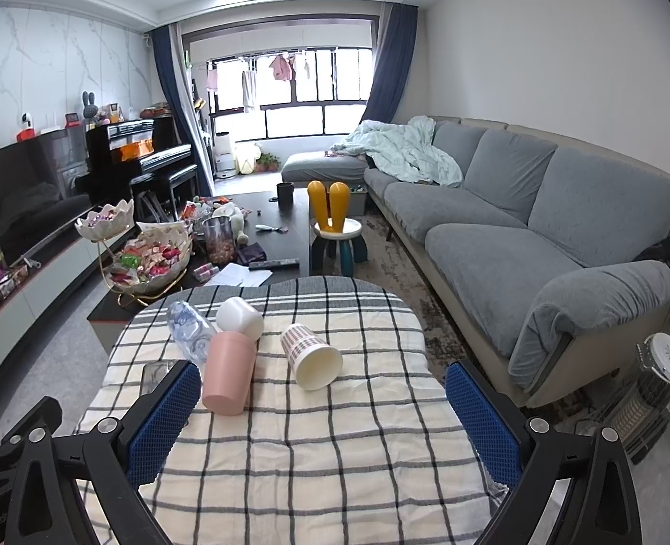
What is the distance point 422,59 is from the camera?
2698mm

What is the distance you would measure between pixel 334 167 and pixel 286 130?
251.5 cm

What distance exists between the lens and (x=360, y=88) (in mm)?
4064

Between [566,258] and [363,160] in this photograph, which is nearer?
[566,258]

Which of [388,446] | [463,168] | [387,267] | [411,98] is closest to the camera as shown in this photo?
[388,446]

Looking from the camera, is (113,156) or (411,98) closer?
(113,156)

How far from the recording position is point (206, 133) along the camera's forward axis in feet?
12.822

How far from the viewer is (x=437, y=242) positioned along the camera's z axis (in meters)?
1.121

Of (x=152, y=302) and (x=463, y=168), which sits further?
(x=463, y=168)

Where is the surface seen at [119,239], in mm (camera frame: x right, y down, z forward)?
(-1669, -264, 1842)

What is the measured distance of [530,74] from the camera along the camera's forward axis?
1294 millimetres

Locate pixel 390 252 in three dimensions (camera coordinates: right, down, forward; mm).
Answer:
(354, -128, 1860)

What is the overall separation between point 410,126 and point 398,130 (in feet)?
0.421

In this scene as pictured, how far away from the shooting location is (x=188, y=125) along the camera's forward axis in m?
2.806

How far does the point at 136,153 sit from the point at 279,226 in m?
1.762

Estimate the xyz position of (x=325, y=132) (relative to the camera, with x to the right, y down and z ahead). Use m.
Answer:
(-0.139, -2.296, 4.453)

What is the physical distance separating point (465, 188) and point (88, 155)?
298.2 cm

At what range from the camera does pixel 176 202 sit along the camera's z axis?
266.4cm

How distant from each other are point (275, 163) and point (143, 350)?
14.866 feet

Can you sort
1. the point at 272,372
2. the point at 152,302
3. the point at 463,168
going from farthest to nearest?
the point at 463,168 > the point at 152,302 > the point at 272,372

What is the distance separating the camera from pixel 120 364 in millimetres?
414

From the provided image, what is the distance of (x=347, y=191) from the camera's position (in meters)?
1.377

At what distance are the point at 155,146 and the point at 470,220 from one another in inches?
129.90
